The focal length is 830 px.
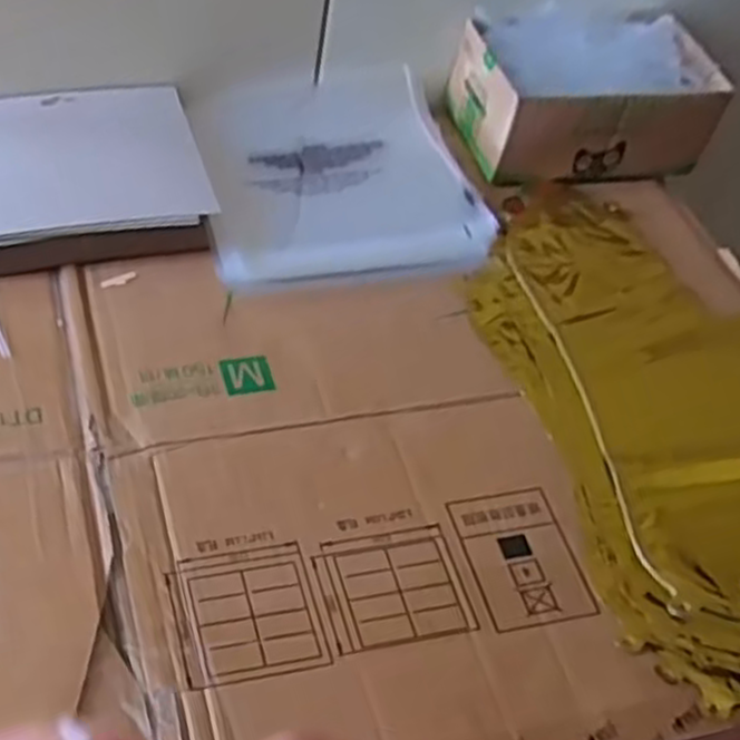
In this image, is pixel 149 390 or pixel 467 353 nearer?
pixel 149 390

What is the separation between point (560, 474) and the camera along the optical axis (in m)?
0.57

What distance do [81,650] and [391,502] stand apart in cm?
21.4

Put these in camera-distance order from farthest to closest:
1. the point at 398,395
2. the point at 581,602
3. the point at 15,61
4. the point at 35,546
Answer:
the point at 15,61, the point at 398,395, the point at 581,602, the point at 35,546

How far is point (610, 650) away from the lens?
49.1 centimetres

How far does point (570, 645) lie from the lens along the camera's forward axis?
1.598 feet

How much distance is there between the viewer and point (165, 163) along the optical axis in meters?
0.68

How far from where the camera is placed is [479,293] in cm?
69.7

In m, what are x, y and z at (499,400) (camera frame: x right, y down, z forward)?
(0.085, 0.028, 0.605)

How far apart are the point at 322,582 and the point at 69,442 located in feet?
0.61

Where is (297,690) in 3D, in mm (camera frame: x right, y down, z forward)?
(-38, 176, 431)

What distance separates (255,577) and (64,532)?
0.390 feet

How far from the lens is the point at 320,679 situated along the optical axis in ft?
1.44

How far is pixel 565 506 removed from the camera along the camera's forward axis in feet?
1.83

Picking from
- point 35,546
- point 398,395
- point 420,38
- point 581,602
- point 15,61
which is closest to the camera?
point 35,546

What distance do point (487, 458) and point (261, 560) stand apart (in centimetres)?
17.1

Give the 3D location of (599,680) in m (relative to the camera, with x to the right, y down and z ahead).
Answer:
(0.130, 0.179, 0.476)

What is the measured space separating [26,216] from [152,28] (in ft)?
0.66

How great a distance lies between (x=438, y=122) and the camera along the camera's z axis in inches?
33.72

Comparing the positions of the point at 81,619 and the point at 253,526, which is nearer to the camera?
the point at 81,619

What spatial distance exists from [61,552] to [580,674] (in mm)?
309

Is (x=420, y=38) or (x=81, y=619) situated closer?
(x=81, y=619)

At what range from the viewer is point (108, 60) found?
73.8 centimetres
